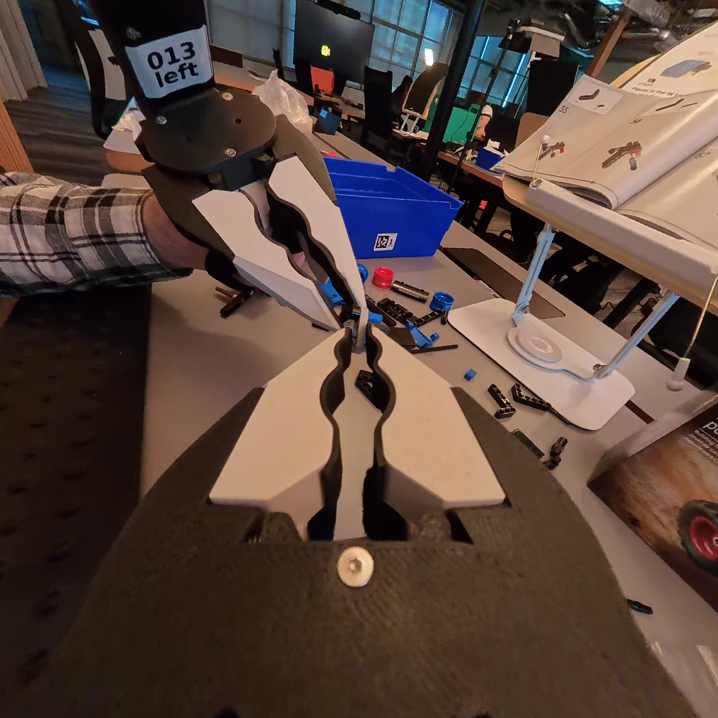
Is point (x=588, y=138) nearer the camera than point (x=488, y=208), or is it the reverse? Point (x=588, y=138)
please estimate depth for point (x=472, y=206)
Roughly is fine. 247cm
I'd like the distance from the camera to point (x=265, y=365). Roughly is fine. 30cm
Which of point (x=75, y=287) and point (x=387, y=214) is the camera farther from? Point (x=387, y=214)
